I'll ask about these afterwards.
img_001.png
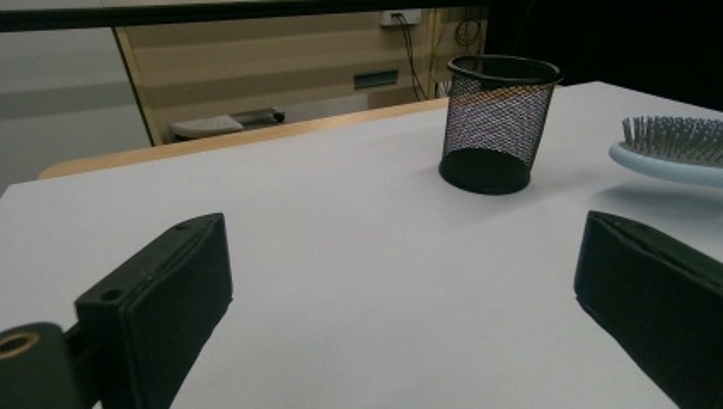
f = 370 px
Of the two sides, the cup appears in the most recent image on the right.
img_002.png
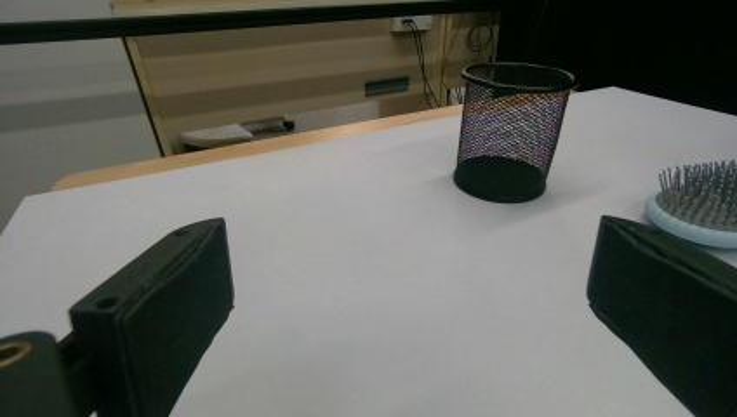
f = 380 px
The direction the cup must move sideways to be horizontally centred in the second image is left.
